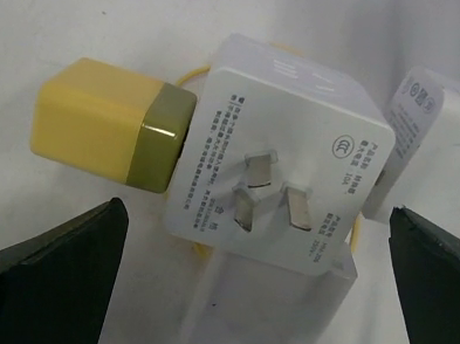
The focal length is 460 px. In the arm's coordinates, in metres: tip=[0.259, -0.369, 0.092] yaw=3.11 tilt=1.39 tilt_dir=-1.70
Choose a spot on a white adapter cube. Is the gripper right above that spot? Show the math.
White adapter cube: pixel (256, 312)
Going straight down, the gripper lands at: (256, 215)
Error right in the image ~ 0.015 m
Error up in the image ~ -0.026 m
Image right, in the arm's axes = (cos(yaw), sin(yaw)) = (cos(3.11), sin(3.11)) = (-1.000, 0.032)
Image up, in the arm's axes = (-sin(yaw), cos(yaw)) = (-0.032, -1.000)
Move = error right * image right + error up * image up = 0.015 * (-1.000, 0.032) + (-0.026) * (-0.032, -1.000) = (-0.014, 0.026) m
New position = tip + move = (0.259, -0.369) + (-0.014, 0.026) = (0.245, -0.343) m
Distance to move = sqrt((-0.014)**2 + 0.026**2) = 0.030 m
Lined up (within 0.02 m)? 0.030 >= 0.02, so no
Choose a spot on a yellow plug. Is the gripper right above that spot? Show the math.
Yellow plug: pixel (110, 122)
Going straight down, the gripper lands at: (256, 215)
Error right in the image ~ -0.051 m
Error up in the image ~ 0.016 m
Image right, in the arm's axes = (cos(yaw), sin(yaw)) = (cos(3.11), sin(3.11)) = (-1.000, 0.032)
Image up, in the arm's axes = (-sin(yaw), cos(yaw)) = (-0.032, -1.000)
Move = error right * image right + error up * image up = -0.051 * (-1.000, 0.032) + 0.016 * (-0.032, -1.000) = (0.050, -0.018) m
New position = tip + move = (0.259, -0.369) + (0.050, -0.018) = (0.309, -0.387) m
Distance to move = sqrt(0.050**2 + (-0.018)**2) = 0.053 m
Lined up (within 0.02 m)? 0.053 >= 0.02, so no
